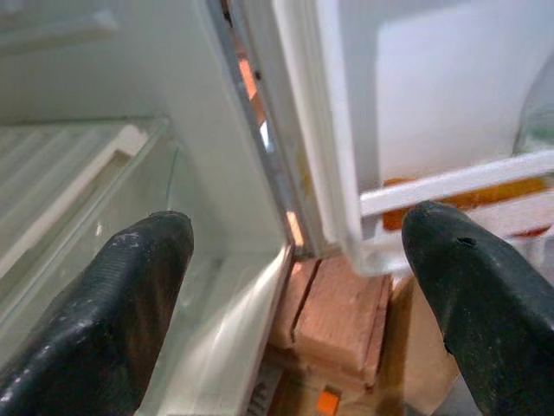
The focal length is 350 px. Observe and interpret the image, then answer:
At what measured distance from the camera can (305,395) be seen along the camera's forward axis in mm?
611

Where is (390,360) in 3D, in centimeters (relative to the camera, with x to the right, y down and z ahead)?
(18.2, 24.5, 57.0)

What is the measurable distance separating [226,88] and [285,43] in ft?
0.336

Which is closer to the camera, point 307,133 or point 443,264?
point 443,264

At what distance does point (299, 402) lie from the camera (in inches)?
23.87

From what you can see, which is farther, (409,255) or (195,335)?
(195,335)

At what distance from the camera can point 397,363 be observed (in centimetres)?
55.6

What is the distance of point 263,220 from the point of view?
1.525 ft

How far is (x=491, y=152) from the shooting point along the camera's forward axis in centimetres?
38.0

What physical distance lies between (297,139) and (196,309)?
253 millimetres

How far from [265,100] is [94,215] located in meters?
0.180

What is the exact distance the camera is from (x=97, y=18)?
0.296 meters

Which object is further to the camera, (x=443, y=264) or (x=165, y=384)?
(x=165, y=384)

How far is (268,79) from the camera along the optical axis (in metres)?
0.310

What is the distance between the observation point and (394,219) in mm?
363

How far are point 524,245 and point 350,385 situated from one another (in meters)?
0.341

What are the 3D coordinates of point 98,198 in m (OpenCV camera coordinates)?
(-0.156, -0.010, 0.304)

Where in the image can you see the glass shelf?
(95, 217)
